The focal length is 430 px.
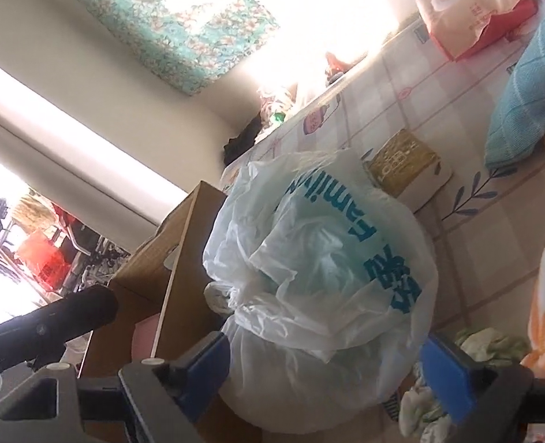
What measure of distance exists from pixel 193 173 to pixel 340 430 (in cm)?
173.8

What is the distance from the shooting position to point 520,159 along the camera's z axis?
0.281 m

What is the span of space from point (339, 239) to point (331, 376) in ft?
0.292

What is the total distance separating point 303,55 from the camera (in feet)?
6.321

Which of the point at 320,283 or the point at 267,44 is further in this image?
the point at 267,44

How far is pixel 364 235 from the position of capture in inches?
10.80

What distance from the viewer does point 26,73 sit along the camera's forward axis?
1538mm

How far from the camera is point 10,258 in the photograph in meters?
2.423

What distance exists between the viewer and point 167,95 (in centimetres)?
206.5

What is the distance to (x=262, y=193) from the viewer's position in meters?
0.346

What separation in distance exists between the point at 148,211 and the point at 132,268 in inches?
55.46

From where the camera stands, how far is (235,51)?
191.6cm

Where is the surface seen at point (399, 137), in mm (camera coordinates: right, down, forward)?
(120, -82, 394)

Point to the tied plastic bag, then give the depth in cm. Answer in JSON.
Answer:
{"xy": [318, 280], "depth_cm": 27.5}

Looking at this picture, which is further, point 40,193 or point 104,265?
point 104,265

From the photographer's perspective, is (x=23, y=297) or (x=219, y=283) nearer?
(x=219, y=283)

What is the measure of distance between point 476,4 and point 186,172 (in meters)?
1.665

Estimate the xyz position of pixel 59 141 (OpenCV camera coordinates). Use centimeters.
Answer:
(-94.1, -35.4, 171.3)
